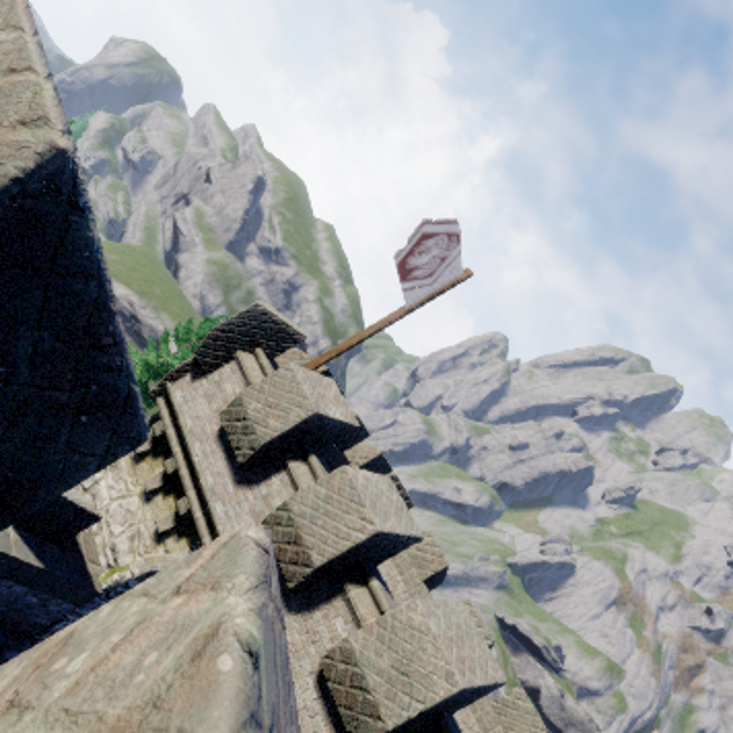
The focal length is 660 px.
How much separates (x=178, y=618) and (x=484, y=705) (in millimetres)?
19625

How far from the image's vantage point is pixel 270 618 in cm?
112

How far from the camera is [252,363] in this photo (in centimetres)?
1373

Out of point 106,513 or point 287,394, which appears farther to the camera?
point 106,513

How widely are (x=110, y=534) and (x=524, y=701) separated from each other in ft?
39.9

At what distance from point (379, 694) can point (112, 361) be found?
854 centimetres

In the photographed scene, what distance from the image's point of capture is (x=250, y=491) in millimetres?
12137

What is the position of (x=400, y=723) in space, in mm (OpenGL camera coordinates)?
(386, -4830, -9091)

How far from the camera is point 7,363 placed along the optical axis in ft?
6.56

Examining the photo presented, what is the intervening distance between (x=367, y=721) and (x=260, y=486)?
4.40 metres

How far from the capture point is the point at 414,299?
47.3ft

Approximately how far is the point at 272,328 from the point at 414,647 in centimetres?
705

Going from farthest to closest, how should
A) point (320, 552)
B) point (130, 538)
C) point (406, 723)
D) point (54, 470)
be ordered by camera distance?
point (130, 538)
point (320, 552)
point (406, 723)
point (54, 470)

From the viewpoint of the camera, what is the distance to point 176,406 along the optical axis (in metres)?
13.6

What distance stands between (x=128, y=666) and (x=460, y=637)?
9836 millimetres

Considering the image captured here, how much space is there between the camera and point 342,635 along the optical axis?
1037cm

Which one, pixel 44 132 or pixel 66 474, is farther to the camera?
pixel 66 474

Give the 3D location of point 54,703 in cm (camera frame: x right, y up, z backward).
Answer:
(-50, -53, -101)

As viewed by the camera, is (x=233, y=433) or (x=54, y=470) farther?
(x=233, y=433)

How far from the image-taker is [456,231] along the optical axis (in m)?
12.9

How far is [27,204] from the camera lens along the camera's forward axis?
168cm

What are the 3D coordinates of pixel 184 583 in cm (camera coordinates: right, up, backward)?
(-35, -40, -120)

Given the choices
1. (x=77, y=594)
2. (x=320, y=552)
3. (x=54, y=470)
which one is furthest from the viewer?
(x=77, y=594)
